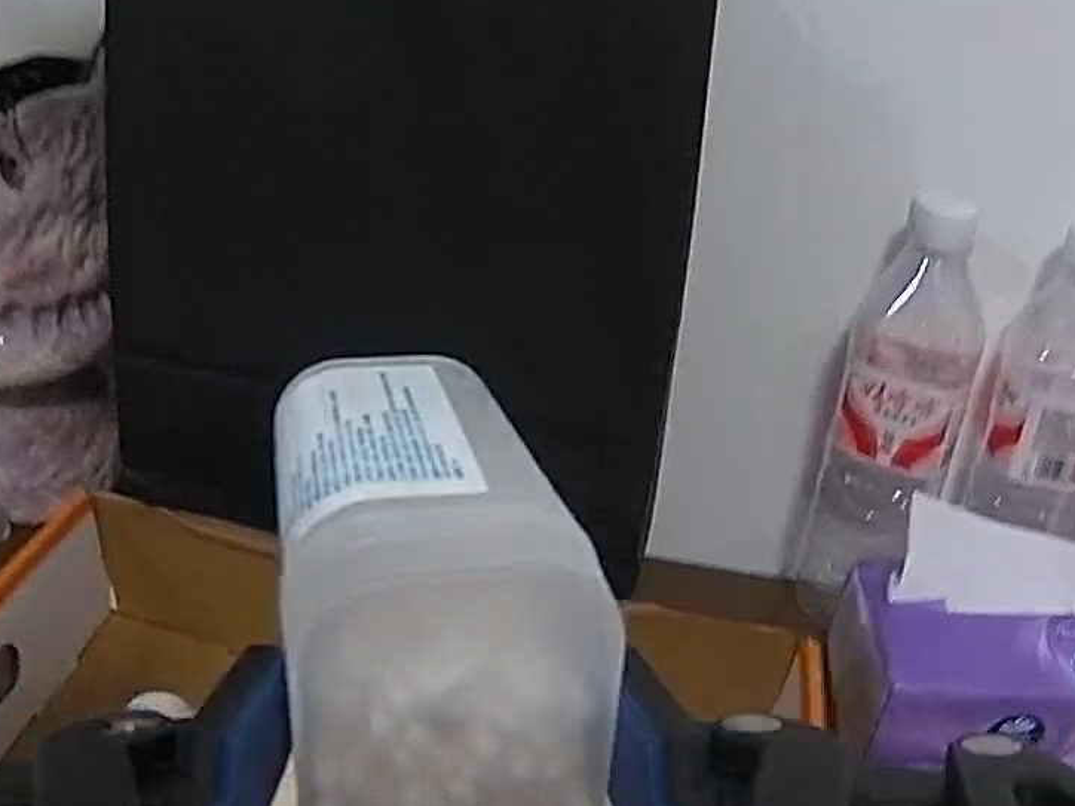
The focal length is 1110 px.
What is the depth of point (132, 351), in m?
0.503
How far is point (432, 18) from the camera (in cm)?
40.0
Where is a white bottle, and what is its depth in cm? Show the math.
Position in the image: (444, 603)
Edge pixels: (287, 659), (623, 631)
Apparent size = sqrt((623 - 287)**2 + (659 - 631)**2) = 337 px
Actual size ~ 3.9 cm
Distance from the camera = focal length * actual size / apparent size = 1110 * 3.9 / 337 = 12.8 cm
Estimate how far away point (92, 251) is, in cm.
54.5
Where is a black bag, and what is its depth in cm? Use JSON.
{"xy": [370, 134], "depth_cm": 42.6}
